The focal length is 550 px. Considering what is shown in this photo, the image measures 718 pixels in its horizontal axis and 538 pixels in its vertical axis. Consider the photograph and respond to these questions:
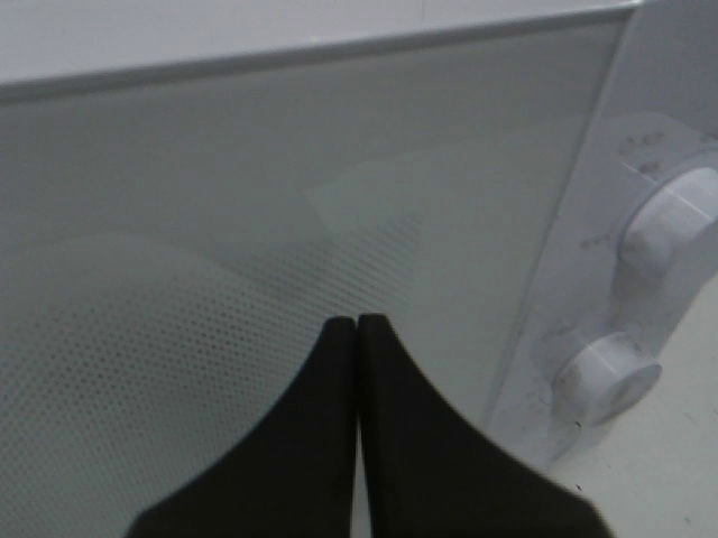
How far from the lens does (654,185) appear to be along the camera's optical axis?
0.18 m

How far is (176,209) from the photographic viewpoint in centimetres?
11.3

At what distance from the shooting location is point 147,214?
0.11 meters

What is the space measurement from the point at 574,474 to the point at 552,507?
28.0 cm

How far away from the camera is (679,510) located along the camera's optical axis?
11.21 inches

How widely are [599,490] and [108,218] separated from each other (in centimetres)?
28.8

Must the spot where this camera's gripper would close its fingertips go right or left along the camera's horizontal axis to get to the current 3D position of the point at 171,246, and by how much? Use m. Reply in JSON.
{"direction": "left", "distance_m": 0.039}

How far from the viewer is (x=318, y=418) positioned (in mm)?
80

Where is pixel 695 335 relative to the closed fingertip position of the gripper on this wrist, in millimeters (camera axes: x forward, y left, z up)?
(256, -228, -30)

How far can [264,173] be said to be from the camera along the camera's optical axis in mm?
117

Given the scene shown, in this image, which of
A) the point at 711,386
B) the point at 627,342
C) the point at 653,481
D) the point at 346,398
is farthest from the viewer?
the point at 711,386

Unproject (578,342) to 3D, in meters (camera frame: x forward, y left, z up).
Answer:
(0.215, -0.085, -0.038)

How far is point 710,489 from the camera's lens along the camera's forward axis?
293 millimetres

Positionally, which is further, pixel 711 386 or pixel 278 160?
pixel 711 386

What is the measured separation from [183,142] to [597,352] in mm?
173

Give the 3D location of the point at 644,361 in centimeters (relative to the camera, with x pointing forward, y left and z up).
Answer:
(20.4, -10.5, -4.3)

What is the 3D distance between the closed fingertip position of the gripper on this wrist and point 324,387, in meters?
0.03

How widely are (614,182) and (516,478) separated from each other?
13.0 cm

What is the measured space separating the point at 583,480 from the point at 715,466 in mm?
74

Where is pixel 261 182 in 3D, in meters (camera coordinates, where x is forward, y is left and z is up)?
(0.118, 0.020, 0.013)

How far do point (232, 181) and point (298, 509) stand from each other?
0.240ft

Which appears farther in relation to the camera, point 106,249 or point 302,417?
point 106,249

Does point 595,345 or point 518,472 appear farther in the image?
point 595,345

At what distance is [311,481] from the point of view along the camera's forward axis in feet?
0.21

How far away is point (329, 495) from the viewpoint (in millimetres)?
61

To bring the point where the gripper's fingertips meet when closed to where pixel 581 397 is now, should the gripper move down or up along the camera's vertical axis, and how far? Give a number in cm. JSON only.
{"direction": "down", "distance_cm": 2.5}

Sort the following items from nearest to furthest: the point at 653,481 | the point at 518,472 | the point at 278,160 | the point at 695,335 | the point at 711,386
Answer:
the point at 518,472 → the point at 278,160 → the point at 653,481 → the point at 711,386 → the point at 695,335
